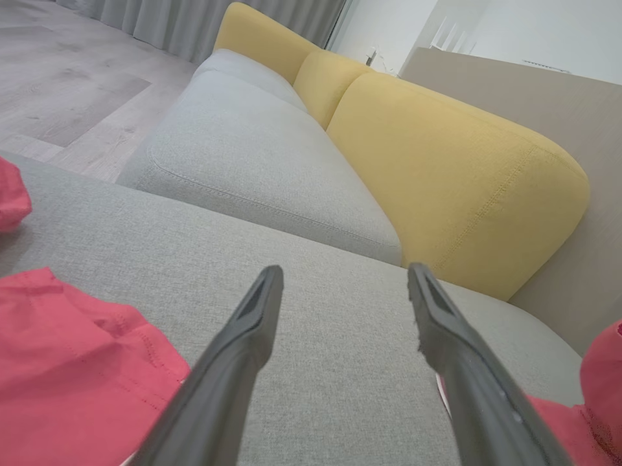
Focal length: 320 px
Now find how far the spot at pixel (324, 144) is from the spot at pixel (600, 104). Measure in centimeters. Approx. 77.6 cm
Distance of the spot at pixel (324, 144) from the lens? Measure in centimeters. Approx. 108.8 cm
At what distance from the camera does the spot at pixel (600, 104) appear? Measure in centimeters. Approx. 73.0 cm
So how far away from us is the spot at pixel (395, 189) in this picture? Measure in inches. Approx. 34.7 in
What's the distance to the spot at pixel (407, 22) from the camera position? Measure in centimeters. Approx. 182.2 cm
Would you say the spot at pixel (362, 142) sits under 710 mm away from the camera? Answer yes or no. No
